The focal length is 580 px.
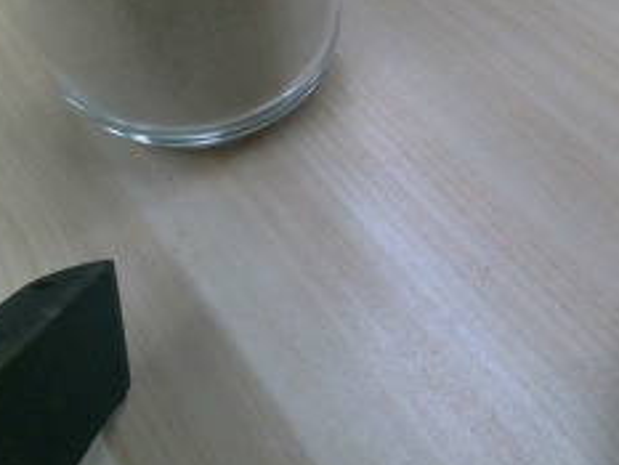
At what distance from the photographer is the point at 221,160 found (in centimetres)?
16.1

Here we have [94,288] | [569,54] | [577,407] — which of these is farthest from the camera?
[569,54]

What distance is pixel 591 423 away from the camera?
120mm

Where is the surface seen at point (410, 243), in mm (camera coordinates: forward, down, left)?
(144, 3, -26)

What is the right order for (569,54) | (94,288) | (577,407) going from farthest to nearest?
(569,54), (577,407), (94,288)

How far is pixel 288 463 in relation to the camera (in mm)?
121

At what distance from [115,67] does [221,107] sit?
26mm

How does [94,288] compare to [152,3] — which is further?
[152,3]

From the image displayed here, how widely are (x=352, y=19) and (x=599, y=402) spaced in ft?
0.43

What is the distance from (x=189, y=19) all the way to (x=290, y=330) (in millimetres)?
73

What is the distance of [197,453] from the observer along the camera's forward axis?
12.4cm

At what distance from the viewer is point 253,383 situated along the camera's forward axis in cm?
13.0

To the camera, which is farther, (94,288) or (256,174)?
(256,174)

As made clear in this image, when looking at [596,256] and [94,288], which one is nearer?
[94,288]

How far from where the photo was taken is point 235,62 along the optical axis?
141 mm

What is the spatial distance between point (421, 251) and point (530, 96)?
60 mm

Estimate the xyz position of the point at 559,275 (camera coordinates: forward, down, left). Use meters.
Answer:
(0.137, 0.010, -0.061)

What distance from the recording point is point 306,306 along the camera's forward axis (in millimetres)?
138

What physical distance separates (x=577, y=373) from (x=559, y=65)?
0.307 ft

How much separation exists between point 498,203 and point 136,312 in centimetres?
9.5

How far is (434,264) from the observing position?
14.1cm

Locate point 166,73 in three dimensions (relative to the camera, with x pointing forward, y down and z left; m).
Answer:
(0.139, -0.037, 0.033)

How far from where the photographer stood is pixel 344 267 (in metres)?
0.14
